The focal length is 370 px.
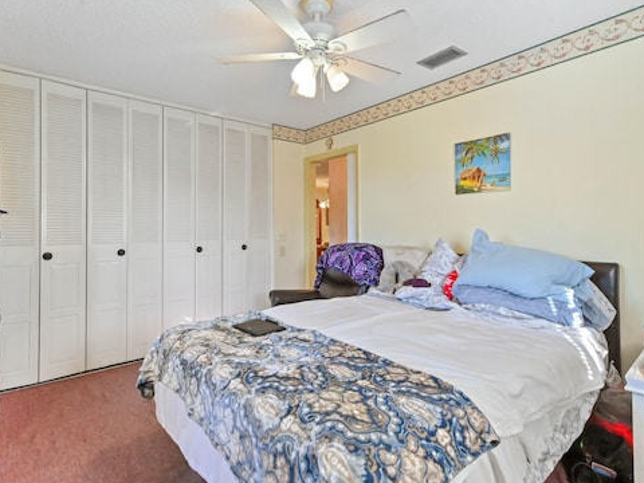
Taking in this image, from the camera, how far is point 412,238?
3358mm

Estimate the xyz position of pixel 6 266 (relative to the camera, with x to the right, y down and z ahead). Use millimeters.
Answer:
(-2428, 194, 2775)

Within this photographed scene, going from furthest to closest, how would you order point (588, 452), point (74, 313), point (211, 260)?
point (211, 260), point (74, 313), point (588, 452)

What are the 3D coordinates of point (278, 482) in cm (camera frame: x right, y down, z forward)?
(-12, 64, 96)

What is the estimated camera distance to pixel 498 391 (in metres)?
1.26

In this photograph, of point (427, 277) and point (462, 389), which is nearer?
point (462, 389)

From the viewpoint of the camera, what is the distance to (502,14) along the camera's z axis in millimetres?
2119

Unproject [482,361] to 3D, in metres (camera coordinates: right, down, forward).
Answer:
(0.64, 0.48, 1.46)

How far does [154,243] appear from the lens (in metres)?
3.51

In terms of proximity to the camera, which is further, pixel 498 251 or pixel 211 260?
pixel 211 260

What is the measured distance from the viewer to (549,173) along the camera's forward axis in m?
2.47

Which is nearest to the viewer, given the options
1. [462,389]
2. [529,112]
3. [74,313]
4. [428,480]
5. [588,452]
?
[428,480]

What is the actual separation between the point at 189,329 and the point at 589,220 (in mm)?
2451

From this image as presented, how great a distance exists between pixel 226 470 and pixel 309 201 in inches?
141

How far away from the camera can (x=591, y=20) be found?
220cm

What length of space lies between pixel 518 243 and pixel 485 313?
0.75 metres

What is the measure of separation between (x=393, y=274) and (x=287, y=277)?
5.69 ft

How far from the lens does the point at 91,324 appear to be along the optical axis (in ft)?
10.4

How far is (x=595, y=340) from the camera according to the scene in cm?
186

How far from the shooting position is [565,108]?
7.83ft

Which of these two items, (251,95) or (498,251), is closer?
(498,251)

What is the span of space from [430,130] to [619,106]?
131 centimetres

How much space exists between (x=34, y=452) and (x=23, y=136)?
2306 mm
